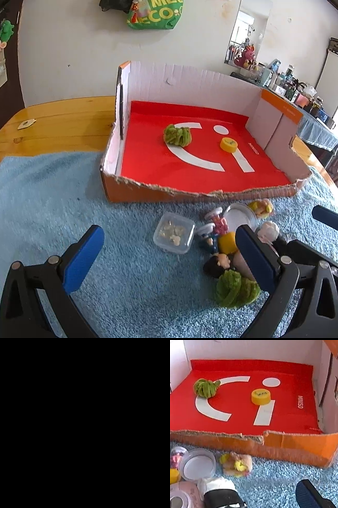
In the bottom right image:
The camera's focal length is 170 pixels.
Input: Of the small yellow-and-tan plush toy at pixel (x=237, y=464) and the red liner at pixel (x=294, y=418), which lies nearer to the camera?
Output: small yellow-and-tan plush toy
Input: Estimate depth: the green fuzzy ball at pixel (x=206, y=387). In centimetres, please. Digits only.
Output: 25.7
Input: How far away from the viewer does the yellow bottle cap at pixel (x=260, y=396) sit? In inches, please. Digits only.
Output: 9.5
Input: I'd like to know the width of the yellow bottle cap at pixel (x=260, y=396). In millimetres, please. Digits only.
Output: 29
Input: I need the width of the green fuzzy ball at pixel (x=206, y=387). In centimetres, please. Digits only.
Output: 3.7
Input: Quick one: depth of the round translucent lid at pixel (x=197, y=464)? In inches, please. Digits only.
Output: 7.0
